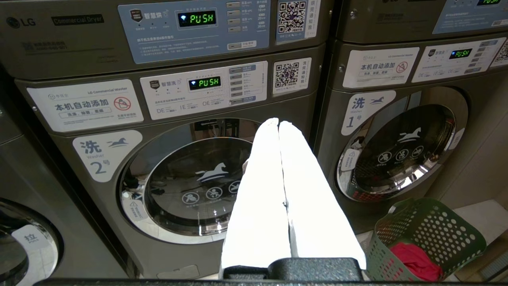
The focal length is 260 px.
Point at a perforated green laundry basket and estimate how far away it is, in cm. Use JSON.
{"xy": [424, 230], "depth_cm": 121.1}
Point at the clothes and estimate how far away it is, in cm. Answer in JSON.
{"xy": [414, 260], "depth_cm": 117.0}
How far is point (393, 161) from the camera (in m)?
0.99
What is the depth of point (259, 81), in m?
0.62
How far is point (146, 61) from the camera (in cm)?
50.9
